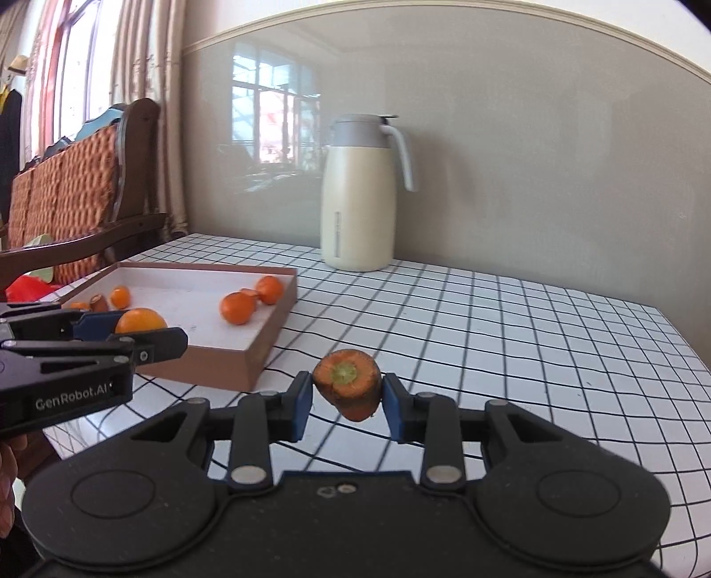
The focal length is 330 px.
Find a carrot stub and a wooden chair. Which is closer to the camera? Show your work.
Carrot stub: pixel (348, 391), depth ≈ 13.3 cm
Wooden chair: pixel (85, 187), depth ≈ 70.4 cm
Compare the depths: 13.3 < 70.4
Closer: carrot stub
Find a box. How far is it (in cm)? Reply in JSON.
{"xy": [262, 347], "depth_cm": 31.6}
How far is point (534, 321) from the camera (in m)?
0.42
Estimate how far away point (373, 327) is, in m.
0.40
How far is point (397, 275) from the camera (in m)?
0.56
